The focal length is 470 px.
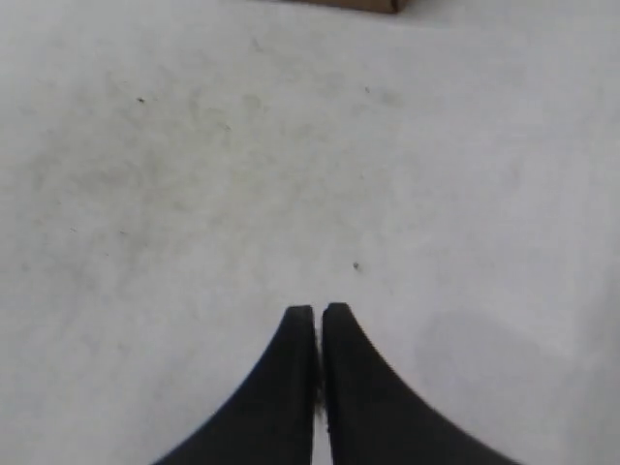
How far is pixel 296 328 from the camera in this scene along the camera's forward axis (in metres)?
0.11

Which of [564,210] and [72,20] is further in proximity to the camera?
[72,20]

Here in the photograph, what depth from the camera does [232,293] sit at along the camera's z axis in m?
0.21

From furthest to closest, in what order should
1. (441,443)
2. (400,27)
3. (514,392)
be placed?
(400,27) > (514,392) > (441,443)

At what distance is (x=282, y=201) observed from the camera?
22.3 centimetres

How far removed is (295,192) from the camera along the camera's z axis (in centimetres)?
22.4

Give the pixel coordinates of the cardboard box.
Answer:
(353, 5)

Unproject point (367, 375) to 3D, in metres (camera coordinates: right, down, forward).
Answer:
(0.010, 0.030, 0.088)

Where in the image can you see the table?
(144,194)

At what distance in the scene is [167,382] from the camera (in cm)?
19.7

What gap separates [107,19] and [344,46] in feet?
0.59

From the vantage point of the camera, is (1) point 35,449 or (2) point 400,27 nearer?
(1) point 35,449

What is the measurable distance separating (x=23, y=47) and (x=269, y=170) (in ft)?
0.77

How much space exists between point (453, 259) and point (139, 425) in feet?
0.47

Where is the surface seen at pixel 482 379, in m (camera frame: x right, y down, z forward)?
(0.059, 0.058, 0.167)

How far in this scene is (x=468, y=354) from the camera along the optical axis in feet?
0.56

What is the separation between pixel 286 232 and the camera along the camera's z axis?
0.704 feet

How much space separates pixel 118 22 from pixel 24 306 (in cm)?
20.1

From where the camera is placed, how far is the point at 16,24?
0.36 meters
